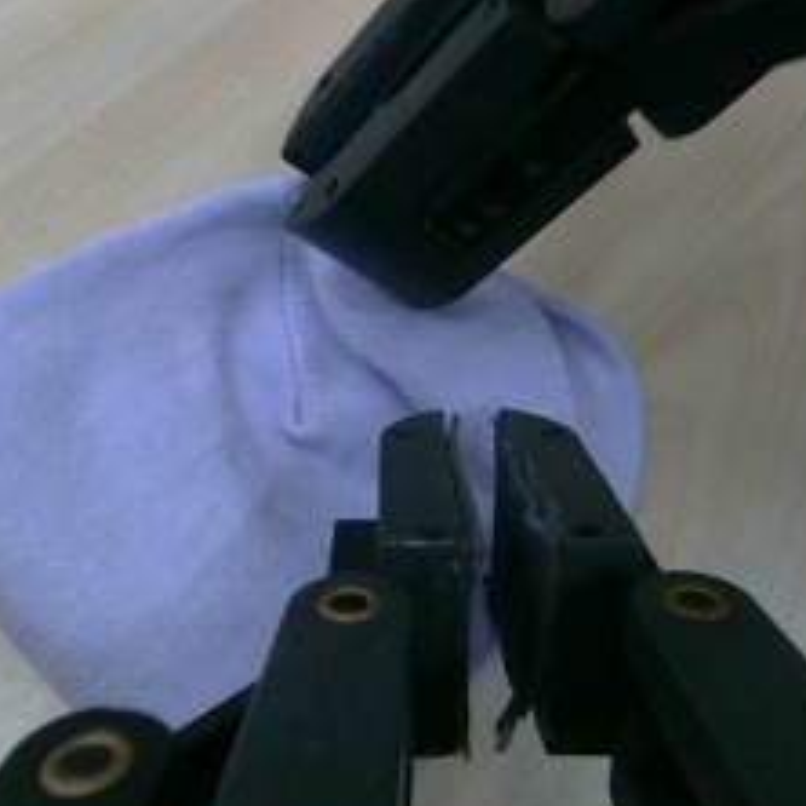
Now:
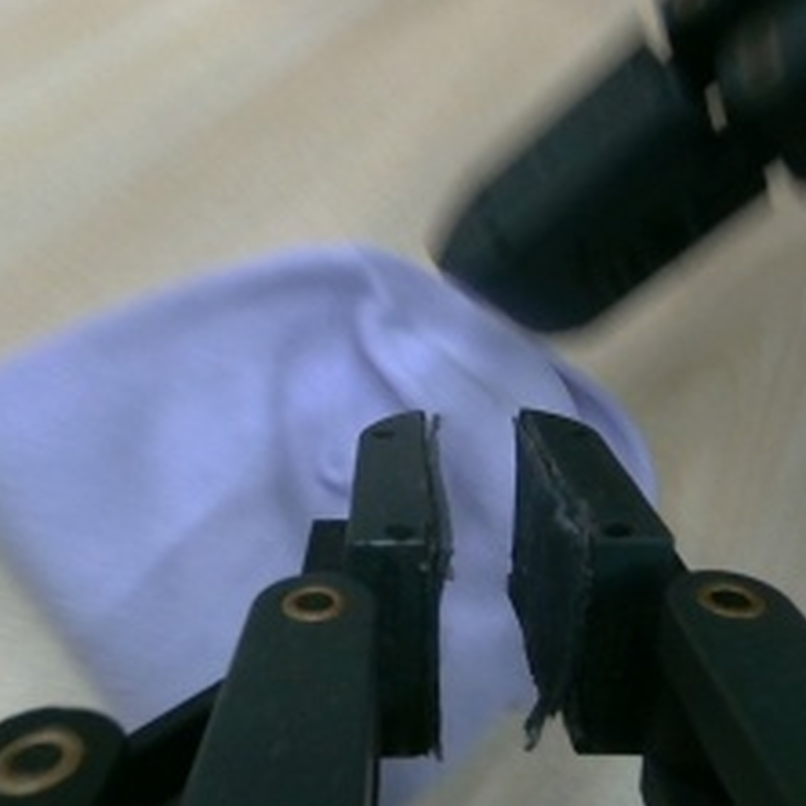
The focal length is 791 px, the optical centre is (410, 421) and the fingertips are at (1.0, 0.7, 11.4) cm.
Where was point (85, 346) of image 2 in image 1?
[5, 310]
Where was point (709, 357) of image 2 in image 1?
[721, 293]
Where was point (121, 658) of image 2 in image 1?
[71, 646]
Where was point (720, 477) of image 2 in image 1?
[735, 425]
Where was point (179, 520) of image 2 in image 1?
[121, 492]
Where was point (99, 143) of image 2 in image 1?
[57, 78]
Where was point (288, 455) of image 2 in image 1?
[243, 412]
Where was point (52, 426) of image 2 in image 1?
out of view
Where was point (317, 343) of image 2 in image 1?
[265, 288]
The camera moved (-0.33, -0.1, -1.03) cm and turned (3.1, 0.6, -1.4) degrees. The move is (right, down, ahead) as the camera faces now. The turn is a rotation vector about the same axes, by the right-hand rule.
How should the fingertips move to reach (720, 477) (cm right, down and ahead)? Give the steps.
Same point in image 1: (735, 425)
Lens distortion: small
Without the rotation = (735, 425) rotated by (-3.1, -0.6, 1.4) degrees = (725, 476)
Parallax in x = 725 − 720 = 5 px, too small to triangulate
Depth ≈ 16.3 cm
Right of the camera = (x − centre x) × depth ÷ focal length = (720 − 410) × 16.3 ÷ 791 = 6.4 cm
Down from the camera = (y − centre y) × depth ÷ focal length = (477 − 421) × 16.3 ÷ 791 = 1.2 cm
From the fingertips = (right, down, depth) − fingertips = (6.4, 1.2, 16.3) − (1.0, 0.7, 11.4) = (5.4, 0.5, 4.9) cm
Would closing now pinch that exact spot? no
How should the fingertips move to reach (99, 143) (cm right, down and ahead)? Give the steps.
Same point in image 1: (57, 78)
Lens distortion: small
Without the rotation = (57, 78) rotated by (-3.1, -0.6, 1.4) degrees = (63, 118)
Parallax in x = 63 − 99 = -36 px
Pixels from centre = 63 − 410 = -347 px
Depth = (focal length × move right − pixels from centre × move ahead) ÷ parallax = (791 × (-0.33) − (-347) × (-1.03)) ÷ (-36) = (-261.03 − 357.41) ÷ (-36) = -618.44 ÷ (-36) = 17.2 cm
Right of the camera = (x − centre x) × depth ÷ focal length = (99 − 410) × 17.2 ÷ 791 = -6.8 cm
Down from the camera = (y − centre y) × depth ÷ focal length = (143 − 421) × 17.2 ÷ 791 = -6.0 cm
From the fingertips = (right, down, depth) − fingertips = (-6.8, -6.0, 17.2) − (1.0, 0.7, 11.4) = (-7.8, -6.7, 5.8) cm
Would closing now pinch that exact spot? no
